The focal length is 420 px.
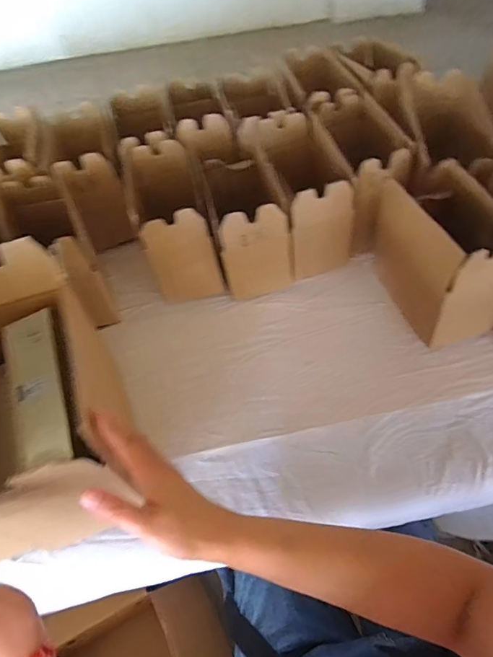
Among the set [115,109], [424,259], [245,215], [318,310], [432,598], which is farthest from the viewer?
[115,109]

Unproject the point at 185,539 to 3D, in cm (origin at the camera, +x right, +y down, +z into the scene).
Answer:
(-4.7, 16.5, 31.6)

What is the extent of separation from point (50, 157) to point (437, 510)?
0.754 meters

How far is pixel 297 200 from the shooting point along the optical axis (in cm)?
58.4

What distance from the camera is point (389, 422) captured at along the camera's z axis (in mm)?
536

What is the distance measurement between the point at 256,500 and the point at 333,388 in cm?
19.1

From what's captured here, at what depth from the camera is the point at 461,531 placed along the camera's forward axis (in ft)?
3.309

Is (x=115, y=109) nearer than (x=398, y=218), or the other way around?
(x=398, y=218)

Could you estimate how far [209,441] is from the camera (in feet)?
1.779

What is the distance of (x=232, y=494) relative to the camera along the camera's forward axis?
0.507 m

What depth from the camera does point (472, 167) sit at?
0.579 metres

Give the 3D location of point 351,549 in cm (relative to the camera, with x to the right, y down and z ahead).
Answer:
(8.8, 18.4, 33.3)

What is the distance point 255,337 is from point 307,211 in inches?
7.87

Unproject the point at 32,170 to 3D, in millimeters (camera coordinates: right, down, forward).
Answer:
(-335, -245, 691)

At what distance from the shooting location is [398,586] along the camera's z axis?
1.056 feet

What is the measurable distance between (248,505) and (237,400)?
0.504 feet

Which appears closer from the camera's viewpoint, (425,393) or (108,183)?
(425,393)

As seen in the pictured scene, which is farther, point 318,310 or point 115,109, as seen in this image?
point 115,109

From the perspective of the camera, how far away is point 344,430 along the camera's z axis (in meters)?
0.538

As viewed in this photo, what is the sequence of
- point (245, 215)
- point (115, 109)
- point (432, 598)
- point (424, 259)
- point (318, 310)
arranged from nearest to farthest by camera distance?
point (432, 598), point (424, 259), point (245, 215), point (318, 310), point (115, 109)

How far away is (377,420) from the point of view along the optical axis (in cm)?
54.1

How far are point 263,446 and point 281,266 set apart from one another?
28.3cm

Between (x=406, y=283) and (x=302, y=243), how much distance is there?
0.163 meters
